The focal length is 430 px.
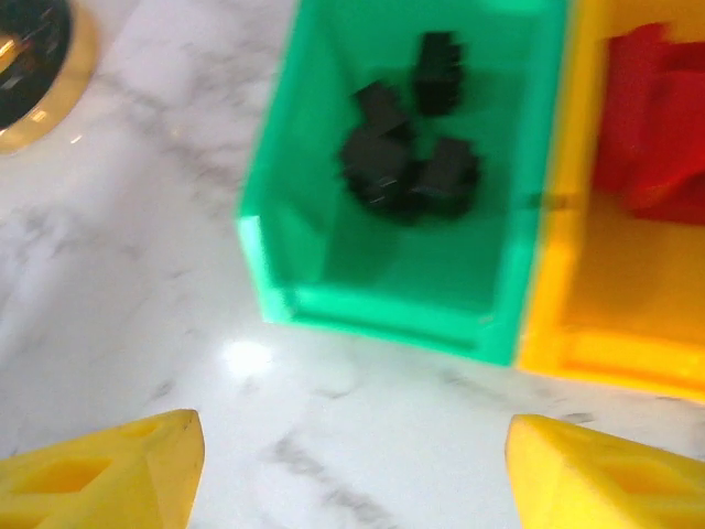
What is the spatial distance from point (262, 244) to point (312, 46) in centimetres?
9.5

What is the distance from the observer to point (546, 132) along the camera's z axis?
0.510ft

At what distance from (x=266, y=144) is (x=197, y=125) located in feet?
0.47

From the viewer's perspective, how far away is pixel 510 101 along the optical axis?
239 mm

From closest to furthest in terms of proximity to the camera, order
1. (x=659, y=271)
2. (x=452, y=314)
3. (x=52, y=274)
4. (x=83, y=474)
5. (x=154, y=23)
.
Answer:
(x=83, y=474) → (x=452, y=314) → (x=659, y=271) → (x=52, y=274) → (x=154, y=23)

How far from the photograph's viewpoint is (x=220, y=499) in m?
0.23

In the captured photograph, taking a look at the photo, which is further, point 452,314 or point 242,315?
point 242,315

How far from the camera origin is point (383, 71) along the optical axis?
0.26 meters

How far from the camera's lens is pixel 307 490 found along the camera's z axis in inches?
8.79

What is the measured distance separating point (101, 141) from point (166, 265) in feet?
0.41

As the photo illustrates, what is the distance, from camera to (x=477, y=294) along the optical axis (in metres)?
0.22

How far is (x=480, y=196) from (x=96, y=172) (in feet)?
0.90

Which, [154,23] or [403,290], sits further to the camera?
[154,23]

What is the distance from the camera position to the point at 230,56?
0.31 meters

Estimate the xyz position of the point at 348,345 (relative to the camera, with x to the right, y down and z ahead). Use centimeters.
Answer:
(-0.2, 4.2, 23.6)

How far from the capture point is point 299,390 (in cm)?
23.7

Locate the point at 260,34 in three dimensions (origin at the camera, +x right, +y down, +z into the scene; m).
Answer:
(-0.066, -0.167, 0.309)
